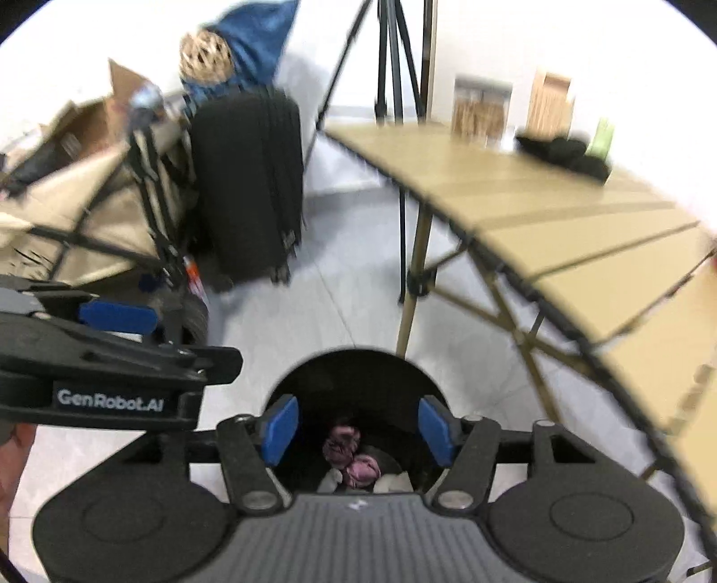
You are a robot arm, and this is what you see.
Tell me how far into the scene the point at (311,215) sits, measured from the camera. (Unit: cm) Tell me briefly.

It's about 126 cm away.

Tell me how far into the scene the point at (315,103) sits, measured from the camera. (Unit: cm) Tell me briefly.

It's about 96 cm away.

Tell me how far into the scene the black round bin at pixel (323,372) sits, measured from the camera. (Unit: cm) Tell me briefly.

It's about 44 cm away.

Tell me how far into the scene the wooden slatted folding table at pixel (560,215) sits, measured from the camera. (Unit: cm) Tell me briefly.

It's about 25 cm away.

Tell me how far into the scene the point at (520,341) sits, measured from the camera. (Unit: cm) Tell me briefly.

It's about 29 cm away.

Tell me how far into the scene the point at (357,112) sits, measured from the camera. (Unit: cm) Tell me briefly.

It's about 102 cm away.

